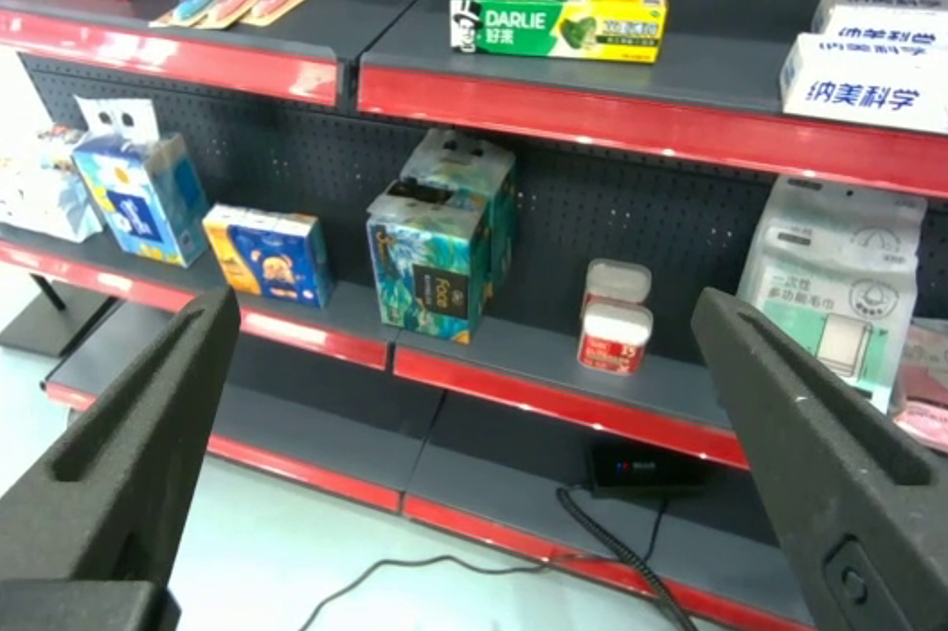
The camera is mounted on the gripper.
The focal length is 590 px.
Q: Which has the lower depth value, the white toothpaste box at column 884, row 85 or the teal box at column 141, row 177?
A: the white toothpaste box
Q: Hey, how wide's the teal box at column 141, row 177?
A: 15.8 cm
